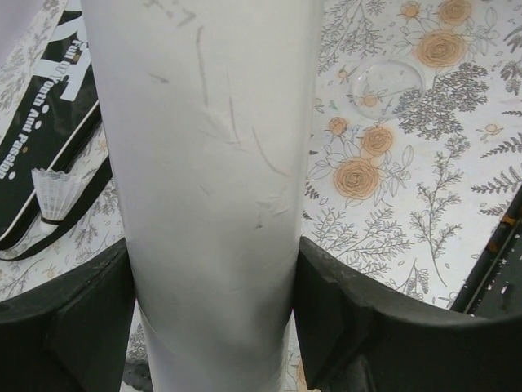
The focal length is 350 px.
Input: Is the left half of the image free of the thin black strap at [96, 185]?
Output: No.
Input: If grasping right here misses the thin black strap at [96, 185], should the retry be further to the right or left in the camera view?
Output: Left.
